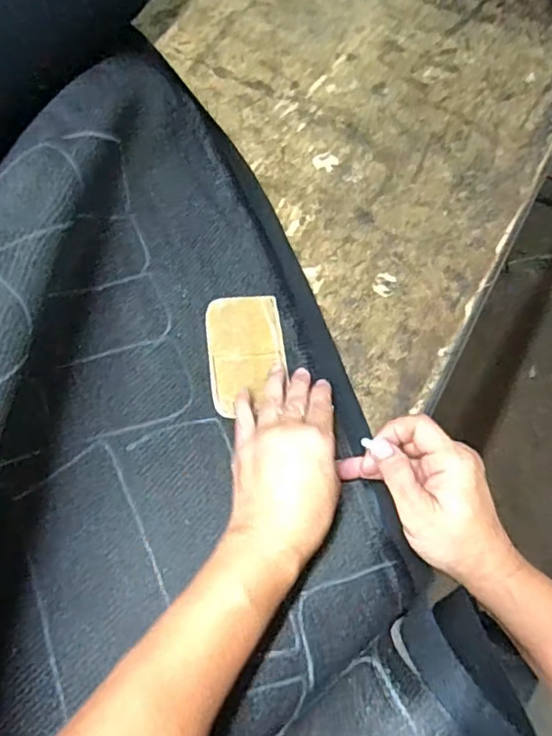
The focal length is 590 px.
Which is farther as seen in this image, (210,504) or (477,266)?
(477,266)

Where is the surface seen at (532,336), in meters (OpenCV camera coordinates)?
(0.590, -0.071, 1.363)

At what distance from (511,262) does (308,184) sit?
1016 millimetres

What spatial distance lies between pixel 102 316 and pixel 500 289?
112.9cm

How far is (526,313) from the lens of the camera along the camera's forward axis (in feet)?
4.502

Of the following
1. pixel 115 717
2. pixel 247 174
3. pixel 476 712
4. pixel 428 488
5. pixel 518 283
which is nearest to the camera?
pixel 476 712

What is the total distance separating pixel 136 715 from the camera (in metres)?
0.273

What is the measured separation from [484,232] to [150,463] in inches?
13.62

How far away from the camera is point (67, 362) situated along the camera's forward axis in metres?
0.444

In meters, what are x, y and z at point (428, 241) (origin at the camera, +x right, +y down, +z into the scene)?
(0.132, -0.109, 0.515)

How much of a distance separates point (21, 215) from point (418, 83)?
425mm

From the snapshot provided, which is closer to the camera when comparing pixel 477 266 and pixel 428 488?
pixel 428 488

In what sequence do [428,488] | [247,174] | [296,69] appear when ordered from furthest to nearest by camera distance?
[296,69], [247,174], [428,488]

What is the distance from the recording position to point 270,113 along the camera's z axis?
57.3 cm

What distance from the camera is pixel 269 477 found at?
0.358m

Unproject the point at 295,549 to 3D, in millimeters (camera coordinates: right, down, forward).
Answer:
(12, 108, 348)

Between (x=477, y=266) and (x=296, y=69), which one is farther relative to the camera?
(x=296, y=69)

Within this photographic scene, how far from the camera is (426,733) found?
0.755 feet

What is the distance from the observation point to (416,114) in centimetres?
58.0

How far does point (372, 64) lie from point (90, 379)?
0.429 m

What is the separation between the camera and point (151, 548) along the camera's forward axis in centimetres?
38.8

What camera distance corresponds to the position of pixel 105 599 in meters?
0.374

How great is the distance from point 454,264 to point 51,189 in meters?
0.324
